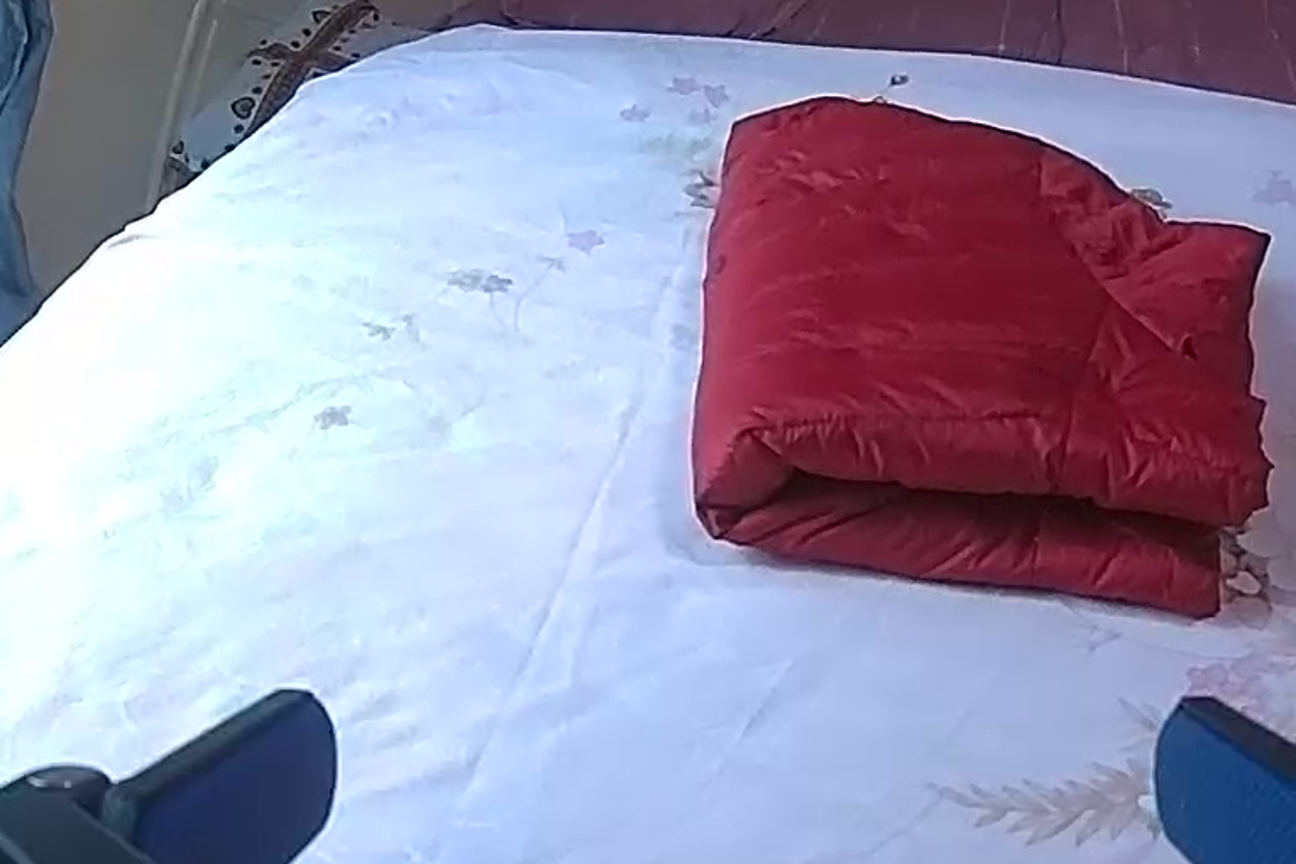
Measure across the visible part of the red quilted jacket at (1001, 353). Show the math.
Actual span ≈ 22.9 cm
Edge pixels: (701, 312), (1254, 388)
Span in pixels = sqrt((1254 - 701)^2 + (388 - 312)^2) = 558 px
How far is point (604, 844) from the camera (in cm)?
35.0
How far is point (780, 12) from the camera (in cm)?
202.3
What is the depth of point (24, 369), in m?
0.582
